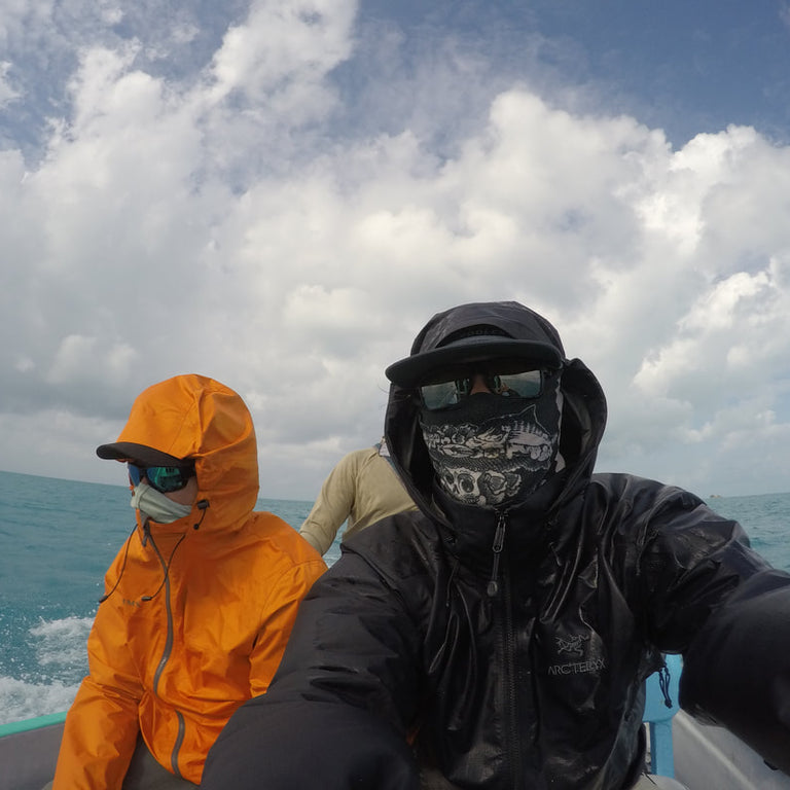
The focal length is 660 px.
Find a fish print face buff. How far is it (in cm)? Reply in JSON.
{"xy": [493, 446], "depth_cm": 73.5}
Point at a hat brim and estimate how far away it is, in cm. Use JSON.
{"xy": [471, 354], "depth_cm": 70.5}
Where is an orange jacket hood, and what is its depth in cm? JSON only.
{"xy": [203, 438], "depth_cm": 96.7}
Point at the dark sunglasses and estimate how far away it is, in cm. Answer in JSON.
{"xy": [491, 382], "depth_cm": 75.0}
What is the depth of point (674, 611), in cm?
64.8
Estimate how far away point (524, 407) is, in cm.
75.3
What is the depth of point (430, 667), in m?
0.69
